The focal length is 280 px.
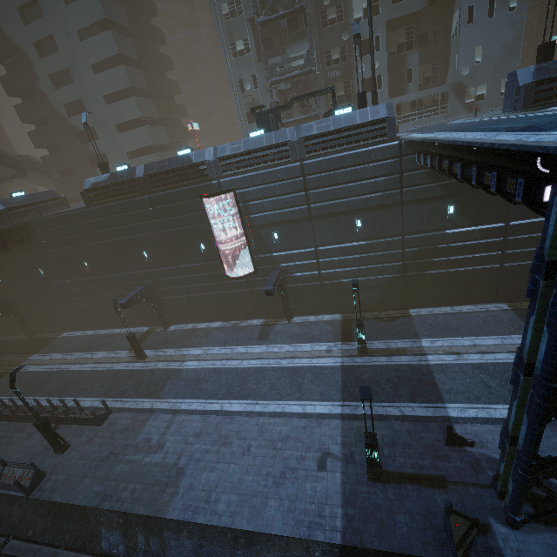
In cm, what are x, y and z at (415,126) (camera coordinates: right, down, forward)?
(1279, -1417, 2598)

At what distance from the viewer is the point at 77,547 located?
12.6m

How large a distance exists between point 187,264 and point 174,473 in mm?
14981

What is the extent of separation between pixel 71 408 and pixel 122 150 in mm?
29721

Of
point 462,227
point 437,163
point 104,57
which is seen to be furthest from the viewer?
point 104,57

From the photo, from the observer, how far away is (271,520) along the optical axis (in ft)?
36.3

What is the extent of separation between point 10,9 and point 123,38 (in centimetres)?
1206

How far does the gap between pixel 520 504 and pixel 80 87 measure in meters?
48.4

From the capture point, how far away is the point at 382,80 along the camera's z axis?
2669 cm

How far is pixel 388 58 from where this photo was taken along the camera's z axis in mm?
26969

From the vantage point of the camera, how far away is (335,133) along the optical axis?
56.7 ft

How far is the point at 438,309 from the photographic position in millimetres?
20641

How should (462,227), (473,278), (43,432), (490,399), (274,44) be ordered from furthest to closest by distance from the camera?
(274,44), (473,278), (462,227), (43,432), (490,399)

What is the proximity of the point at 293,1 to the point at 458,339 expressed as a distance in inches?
1196

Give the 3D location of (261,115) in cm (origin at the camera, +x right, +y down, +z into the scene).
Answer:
(-120, -1155, 1972)

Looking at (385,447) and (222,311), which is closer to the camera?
(385,447)

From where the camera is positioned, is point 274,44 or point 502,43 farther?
point 274,44

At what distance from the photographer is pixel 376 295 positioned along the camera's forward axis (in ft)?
70.6

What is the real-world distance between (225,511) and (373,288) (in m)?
16.2

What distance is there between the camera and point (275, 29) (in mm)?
27625

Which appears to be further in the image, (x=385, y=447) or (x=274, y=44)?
(x=274, y=44)

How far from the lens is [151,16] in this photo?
37344mm

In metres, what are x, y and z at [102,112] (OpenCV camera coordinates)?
(-20.90, -19.66, 33.03)
